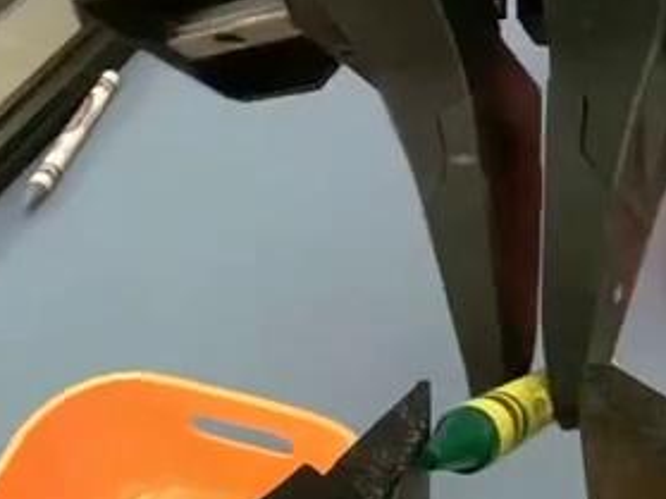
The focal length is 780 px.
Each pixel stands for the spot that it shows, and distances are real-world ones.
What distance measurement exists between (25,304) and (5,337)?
0.02 m

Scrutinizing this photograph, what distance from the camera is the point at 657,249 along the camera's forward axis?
31.0cm

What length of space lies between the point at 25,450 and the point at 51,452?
1.0cm

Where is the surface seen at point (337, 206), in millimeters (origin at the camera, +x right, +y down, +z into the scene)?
(3, -19, 341)

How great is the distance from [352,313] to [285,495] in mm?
237

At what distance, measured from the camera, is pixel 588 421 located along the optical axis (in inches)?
3.69

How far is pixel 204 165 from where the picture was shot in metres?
0.36

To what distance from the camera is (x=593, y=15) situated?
4.35 inches

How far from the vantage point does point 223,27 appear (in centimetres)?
17.2

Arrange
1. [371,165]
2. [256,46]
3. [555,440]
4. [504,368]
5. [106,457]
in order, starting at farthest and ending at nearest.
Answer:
[371,165] > [555,440] > [106,457] > [256,46] > [504,368]

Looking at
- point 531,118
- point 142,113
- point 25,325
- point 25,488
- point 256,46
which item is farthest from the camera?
point 142,113

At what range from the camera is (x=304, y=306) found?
1.012 feet

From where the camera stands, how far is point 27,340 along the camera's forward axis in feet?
1.01

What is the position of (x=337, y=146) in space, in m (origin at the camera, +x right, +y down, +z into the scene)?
(0.003, -0.048, 0.364)

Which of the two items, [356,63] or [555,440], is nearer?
[356,63]

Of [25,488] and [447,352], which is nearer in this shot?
[25,488]

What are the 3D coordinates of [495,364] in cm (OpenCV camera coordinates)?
(2.6, 1.8, 12.0)

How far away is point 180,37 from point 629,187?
10.7 centimetres

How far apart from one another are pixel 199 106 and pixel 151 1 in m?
0.23

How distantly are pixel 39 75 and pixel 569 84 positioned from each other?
0.33 m

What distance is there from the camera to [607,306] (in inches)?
4.56

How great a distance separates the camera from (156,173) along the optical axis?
36.2 centimetres

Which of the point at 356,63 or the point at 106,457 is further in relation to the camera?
the point at 106,457
